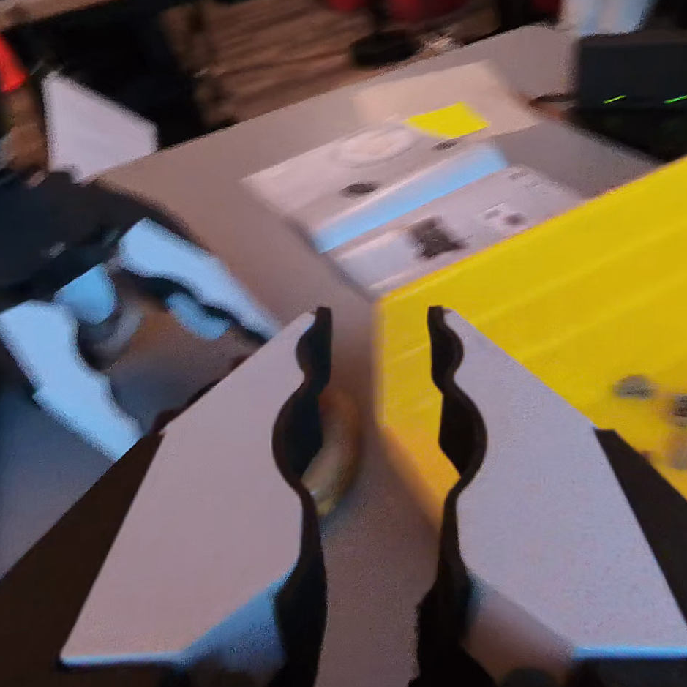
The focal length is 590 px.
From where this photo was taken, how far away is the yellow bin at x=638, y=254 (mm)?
Roughly 246 millimeters
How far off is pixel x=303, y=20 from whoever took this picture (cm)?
Roughly 444.0 centimeters
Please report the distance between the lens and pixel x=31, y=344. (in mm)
Roughly 269 millimeters
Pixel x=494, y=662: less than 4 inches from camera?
Yep
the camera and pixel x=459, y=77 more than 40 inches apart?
Nope
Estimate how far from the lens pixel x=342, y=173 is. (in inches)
Roughly 21.5 inches
